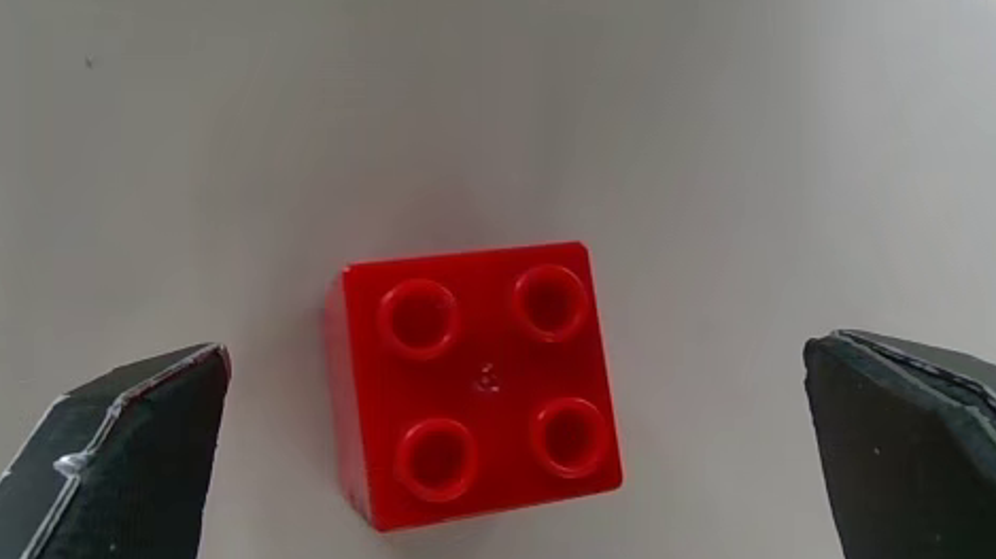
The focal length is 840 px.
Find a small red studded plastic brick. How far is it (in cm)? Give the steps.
Pixel: (474, 387)
Edges: (454, 254), (486, 514)
Size in pixels = √((486 − 454)² + (514 − 254)²) = 262 px
Real size ≈ 3.2 cm
Depth = focal length × real size / size in pixels = 840 × 3.2 / 262 = 10.3 cm
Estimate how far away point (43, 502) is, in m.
0.06
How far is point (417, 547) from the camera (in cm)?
11.8
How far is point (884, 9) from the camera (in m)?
0.17
